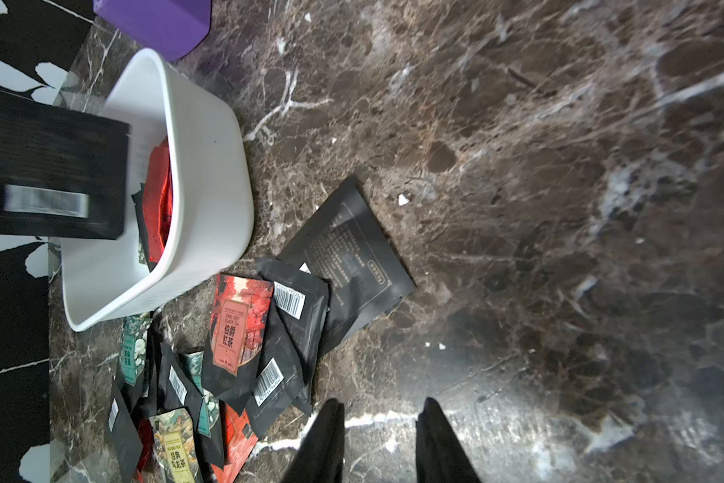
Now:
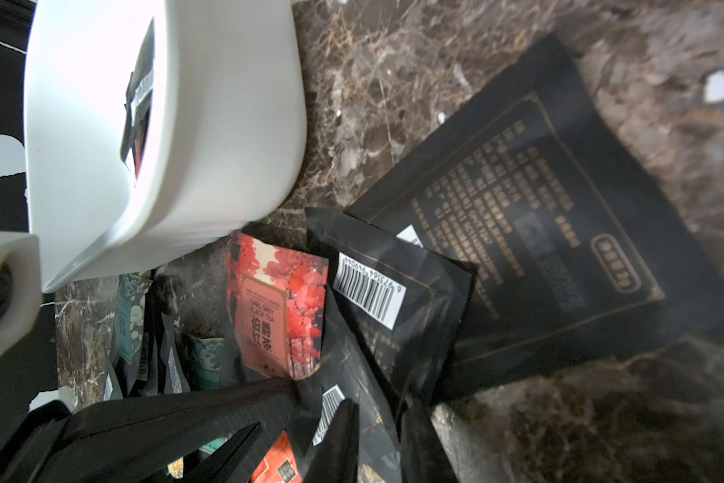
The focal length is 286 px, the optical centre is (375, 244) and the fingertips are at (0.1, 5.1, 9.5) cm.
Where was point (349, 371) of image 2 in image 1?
[280, 347]
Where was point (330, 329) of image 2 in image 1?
[271, 323]
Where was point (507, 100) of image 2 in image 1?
[337, 202]
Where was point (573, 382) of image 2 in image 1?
[373, 329]
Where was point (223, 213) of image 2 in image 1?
[206, 265]
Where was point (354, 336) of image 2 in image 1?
[283, 325]
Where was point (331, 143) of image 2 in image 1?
[268, 220]
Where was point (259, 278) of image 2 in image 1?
[234, 299]
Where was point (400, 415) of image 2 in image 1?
[305, 367]
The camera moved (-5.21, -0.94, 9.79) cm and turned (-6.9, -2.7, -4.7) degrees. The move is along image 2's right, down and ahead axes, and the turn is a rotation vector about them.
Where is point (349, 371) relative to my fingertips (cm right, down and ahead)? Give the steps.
In image 1: (280, 347)
Lens distortion: small
Corrected for the turn = (280, 347) rotated by (6.9, 2.7, 4.7) degrees = (291, 301)
Parallax in y = 301 - 371 = -70 px
Pixels from centre = 301 - 244 = 57 px
Depth = (focal length × move down - pixels from centre × move ahead) / parallax = (286 × (-0.94) - 57 × 9.79) / (-70) = (-268.84 - 558.03) / (-70) = -826.87 / (-70) = 11.8 cm
Right of the camera ≈ -1.1 cm
Down from the camera ≈ 4.9 cm
Offset = (right, down, depth) - fingertips = (-1.1, 4.9, 11.8) - (0.1, 5.1, 9.5) = (-1.2, -0.2, 2.3) cm
Between the fingers? no
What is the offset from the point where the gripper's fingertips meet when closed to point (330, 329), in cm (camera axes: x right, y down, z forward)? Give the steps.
In image 1: (271, 323)
Lens distortion: small
Corrected for the turn = (271, 323) rotated by (6.9, 2.7, 4.7) degrees = (284, 278)
Parallax in y = 278 - 329 = -51 px
Pixels from centre = 278 - 244 = 34 px
Depth = (focal length × move down - pixels from centre × move ahead) / parallax = (286 × (-0.94) - 34 × 9.79) / (-51) = (-268.84 - 332.86) / (-51) = -601.7 / (-51) = 11.8 cm
Right of the camera ≈ -1.8 cm
Down from the camera ≈ 3.2 cm
Offset = (right, down, depth) - fingertips = (-1.8, 3.2, 11.8) - (0.1, 5.1, 9.5) = (-1.9, -1.9, 2.3) cm
Between the fingers? no
